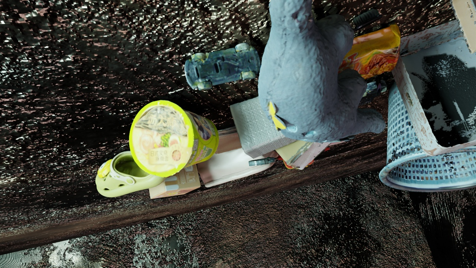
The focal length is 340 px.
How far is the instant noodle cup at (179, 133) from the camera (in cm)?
55.0
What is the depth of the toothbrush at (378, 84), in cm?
52.5
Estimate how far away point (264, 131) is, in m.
0.556
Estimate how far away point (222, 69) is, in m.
0.393
